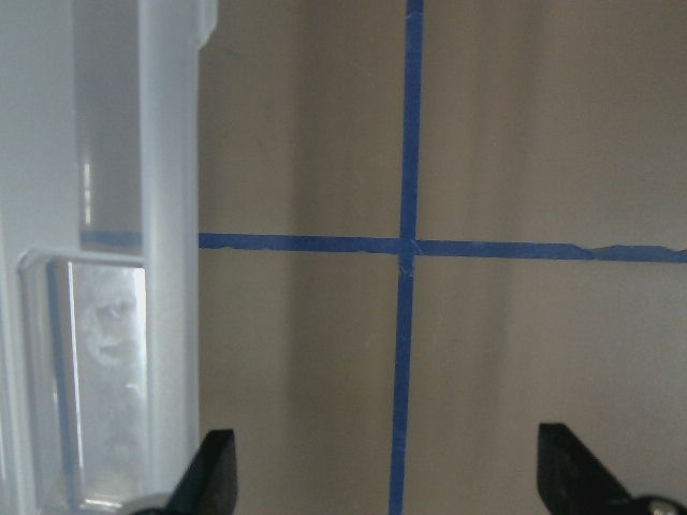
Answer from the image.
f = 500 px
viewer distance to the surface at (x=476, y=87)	12 in
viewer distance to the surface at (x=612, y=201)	12 in
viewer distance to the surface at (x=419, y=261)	12 in
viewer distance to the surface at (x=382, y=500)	14 in
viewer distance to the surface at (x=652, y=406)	13 in
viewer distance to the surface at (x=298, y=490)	14 in
